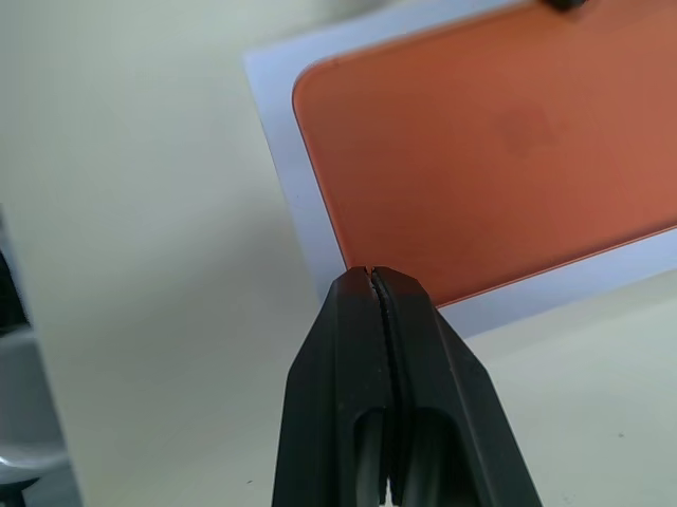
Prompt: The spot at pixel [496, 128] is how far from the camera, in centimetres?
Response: 10.9

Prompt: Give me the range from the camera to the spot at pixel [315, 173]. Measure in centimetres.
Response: 10.8

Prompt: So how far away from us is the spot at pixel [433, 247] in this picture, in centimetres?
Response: 10.2

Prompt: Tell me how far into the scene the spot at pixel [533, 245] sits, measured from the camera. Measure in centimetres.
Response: 10.1

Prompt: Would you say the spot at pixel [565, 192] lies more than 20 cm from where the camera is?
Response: no

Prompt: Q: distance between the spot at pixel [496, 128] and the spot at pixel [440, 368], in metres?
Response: 0.073

